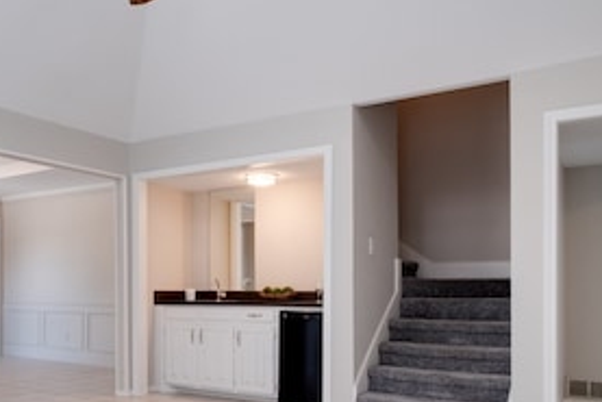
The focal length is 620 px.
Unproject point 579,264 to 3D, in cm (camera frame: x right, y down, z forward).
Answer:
(249, 65, 651)

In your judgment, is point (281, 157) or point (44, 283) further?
point (44, 283)

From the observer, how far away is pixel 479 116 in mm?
7445

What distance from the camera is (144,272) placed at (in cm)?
623

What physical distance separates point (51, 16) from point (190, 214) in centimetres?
331

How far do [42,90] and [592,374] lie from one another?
560cm

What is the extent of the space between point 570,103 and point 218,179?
10.9 ft

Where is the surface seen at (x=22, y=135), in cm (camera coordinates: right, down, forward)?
(-238, -57, 505)

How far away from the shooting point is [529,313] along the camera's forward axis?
4585 millimetres

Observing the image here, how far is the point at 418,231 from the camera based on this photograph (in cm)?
743

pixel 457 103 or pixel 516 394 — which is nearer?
pixel 516 394

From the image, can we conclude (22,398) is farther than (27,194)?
No

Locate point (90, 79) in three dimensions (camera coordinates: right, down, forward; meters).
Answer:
(-1.82, -1.04, 5.23)

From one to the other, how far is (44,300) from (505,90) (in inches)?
263

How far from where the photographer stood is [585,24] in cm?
439

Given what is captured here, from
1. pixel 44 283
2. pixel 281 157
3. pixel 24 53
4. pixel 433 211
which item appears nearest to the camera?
pixel 24 53

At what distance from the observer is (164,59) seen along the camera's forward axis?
5367 millimetres

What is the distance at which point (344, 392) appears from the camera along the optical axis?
509 cm

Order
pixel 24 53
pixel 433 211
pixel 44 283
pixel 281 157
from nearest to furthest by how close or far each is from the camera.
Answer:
pixel 24 53 → pixel 281 157 → pixel 433 211 → pixel 44 283

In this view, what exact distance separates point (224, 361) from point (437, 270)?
105 inches

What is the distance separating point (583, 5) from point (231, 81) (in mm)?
2439

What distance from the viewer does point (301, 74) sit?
204 inches

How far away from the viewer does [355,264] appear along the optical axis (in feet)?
17.1
